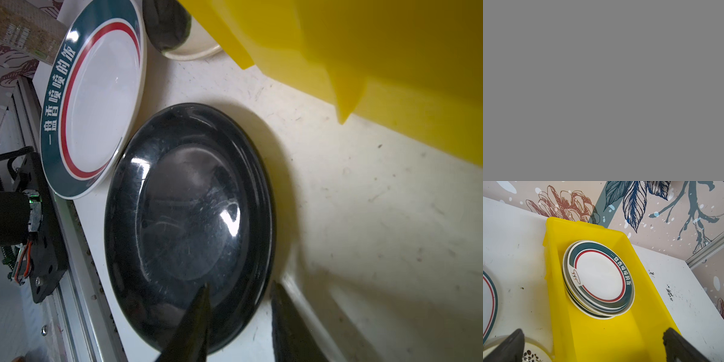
pre-approach gripper alignment for the cream floral plate at 534,360 (cm): 9.4 left, 16.1 down
fingertip plane to the cream floral plate at 534,360 (cm): 7.4
